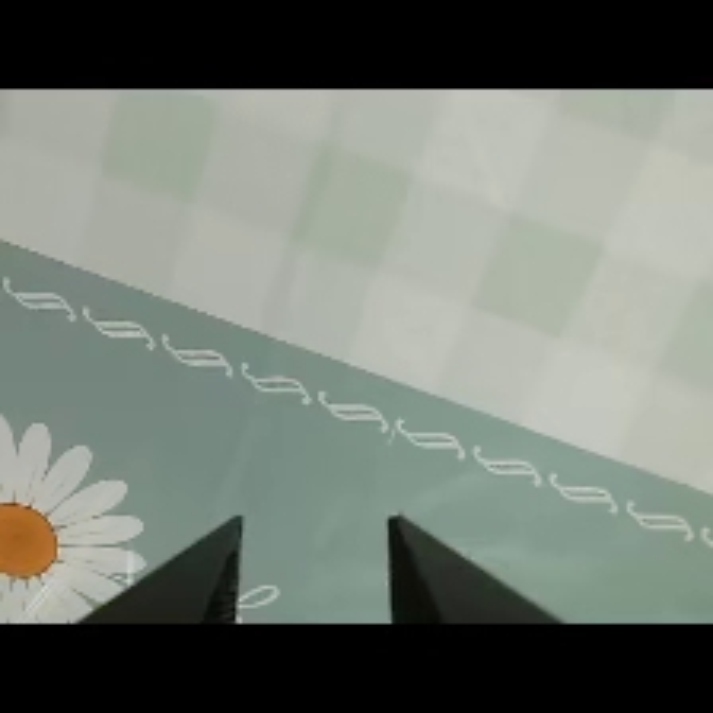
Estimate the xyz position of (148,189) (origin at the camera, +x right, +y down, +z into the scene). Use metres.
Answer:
(-0.064, -0.083, 0.291)

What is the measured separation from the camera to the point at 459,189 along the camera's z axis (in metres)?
0.283

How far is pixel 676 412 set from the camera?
0.987ft

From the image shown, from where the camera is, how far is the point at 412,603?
170mm

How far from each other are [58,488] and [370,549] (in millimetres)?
144

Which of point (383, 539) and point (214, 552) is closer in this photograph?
point (214, 552)

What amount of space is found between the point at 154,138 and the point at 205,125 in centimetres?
2.1

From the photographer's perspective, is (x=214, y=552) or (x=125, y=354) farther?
(x=125, y=354)

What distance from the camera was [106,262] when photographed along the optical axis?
0.986ft

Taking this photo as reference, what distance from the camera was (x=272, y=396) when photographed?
1.025 feet

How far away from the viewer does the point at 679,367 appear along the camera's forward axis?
29.6 cm

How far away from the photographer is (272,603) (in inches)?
13.45

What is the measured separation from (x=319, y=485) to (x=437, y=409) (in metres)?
0.062

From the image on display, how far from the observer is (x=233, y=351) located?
1.011 ft

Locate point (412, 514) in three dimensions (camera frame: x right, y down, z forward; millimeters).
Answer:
(46, 52, 323)

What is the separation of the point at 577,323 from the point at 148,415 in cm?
18.4

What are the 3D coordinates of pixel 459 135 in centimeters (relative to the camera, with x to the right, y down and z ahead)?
(5.7, -9.9, 27.7)

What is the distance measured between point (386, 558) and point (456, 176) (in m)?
0.167

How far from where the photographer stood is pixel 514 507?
31.8 centimetres

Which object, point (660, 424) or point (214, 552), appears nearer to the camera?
point (214, 552)

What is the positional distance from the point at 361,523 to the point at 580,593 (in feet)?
0.338
